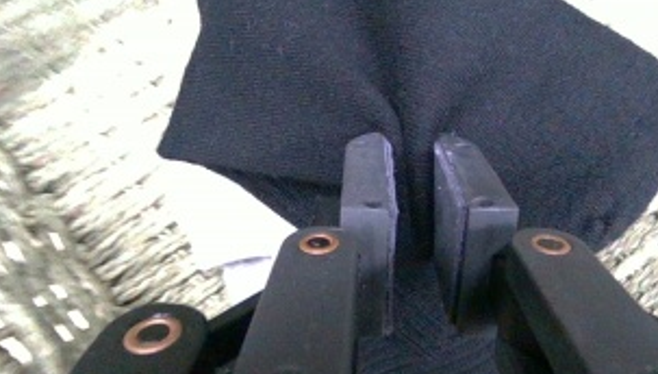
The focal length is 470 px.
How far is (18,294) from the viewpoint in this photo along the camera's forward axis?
0.444 feet

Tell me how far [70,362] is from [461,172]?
0.117 meters

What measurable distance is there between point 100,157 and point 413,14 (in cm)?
12.1

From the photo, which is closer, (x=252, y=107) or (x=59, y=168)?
(x=252, y=107)

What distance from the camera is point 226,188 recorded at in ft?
0.506

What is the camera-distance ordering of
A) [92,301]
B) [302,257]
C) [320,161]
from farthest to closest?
[92,301]
[320,161]
[302,257]

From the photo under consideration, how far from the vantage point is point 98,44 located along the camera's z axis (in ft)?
0.570

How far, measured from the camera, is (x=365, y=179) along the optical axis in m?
0.094

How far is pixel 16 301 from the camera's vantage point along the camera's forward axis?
0.438ft

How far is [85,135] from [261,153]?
0.076 metres

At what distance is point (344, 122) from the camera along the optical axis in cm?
13.4

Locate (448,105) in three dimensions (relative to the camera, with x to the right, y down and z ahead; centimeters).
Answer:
(3.3, -2.2, 12.7)

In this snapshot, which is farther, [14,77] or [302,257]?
[14,77]

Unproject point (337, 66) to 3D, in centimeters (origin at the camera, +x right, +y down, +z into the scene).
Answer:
(0.3, -3.5, 13.5)

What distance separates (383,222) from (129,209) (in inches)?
4.90

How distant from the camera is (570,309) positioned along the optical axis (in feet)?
0.195

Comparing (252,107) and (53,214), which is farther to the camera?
(53,214)

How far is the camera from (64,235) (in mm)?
172

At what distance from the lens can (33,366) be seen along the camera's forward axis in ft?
0.411

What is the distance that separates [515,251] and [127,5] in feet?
0.525

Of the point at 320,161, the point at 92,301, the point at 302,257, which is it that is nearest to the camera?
the point at 302,257

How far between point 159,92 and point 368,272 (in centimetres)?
12.2

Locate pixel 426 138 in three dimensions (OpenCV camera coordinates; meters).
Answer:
(0.026, -0.013, 0.122)
